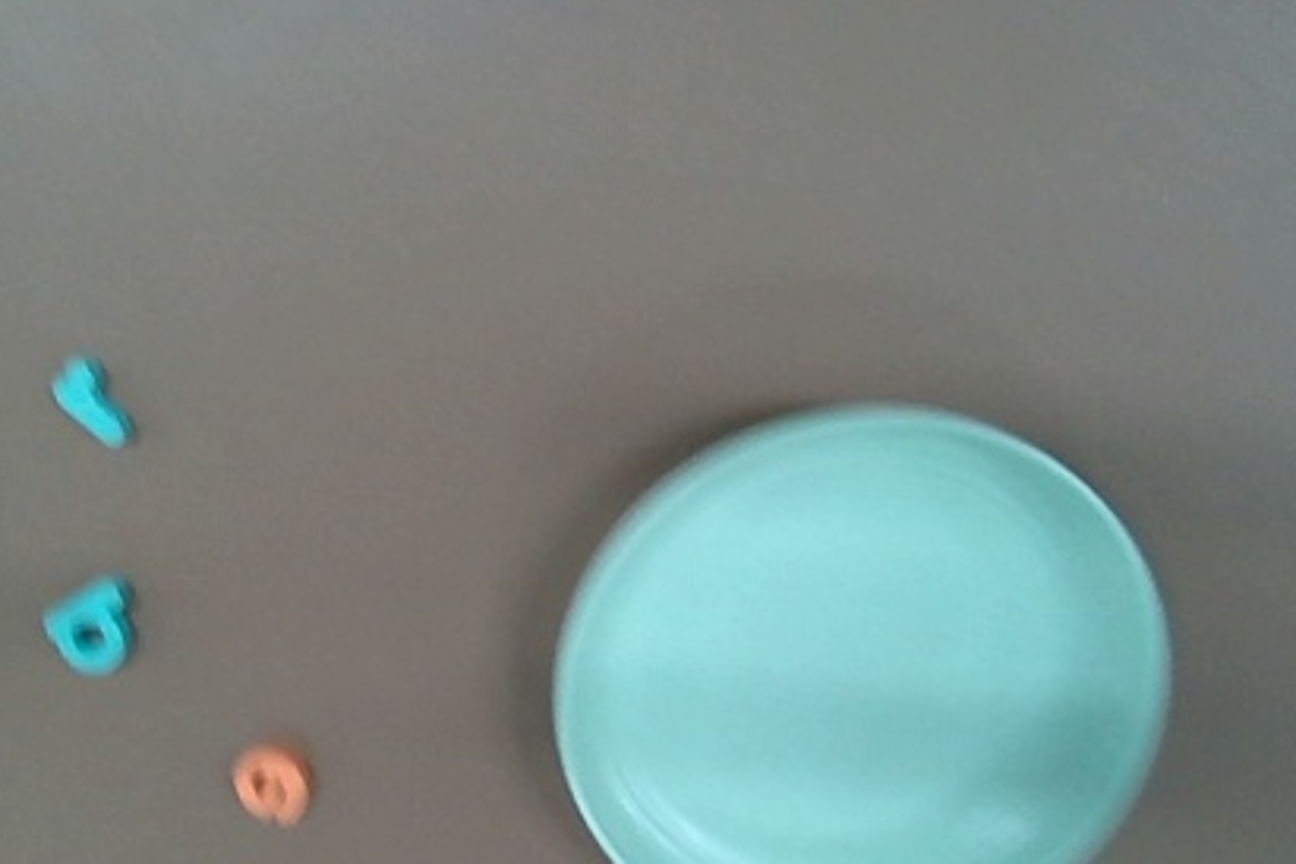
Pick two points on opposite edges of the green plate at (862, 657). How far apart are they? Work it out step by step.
Actual size ≈ 19.8 cm
Edge pixels: (556, 685), (1165, 685)
Size in the image = 1165 - 556 = 609 px
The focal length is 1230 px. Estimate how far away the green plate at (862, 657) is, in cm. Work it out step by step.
Distance from the camera = focal length * actual size / size in the image = 1230 * 19.8 / 609 = 40.0 cm
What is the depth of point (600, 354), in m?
0.388
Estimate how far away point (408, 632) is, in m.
0.426
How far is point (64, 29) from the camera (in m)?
0.360
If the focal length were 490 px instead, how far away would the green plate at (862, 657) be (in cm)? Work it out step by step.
Distance from the camera = focal length * actual size / size in the image = 490 * 19.8 / 609 = 15.9 cm
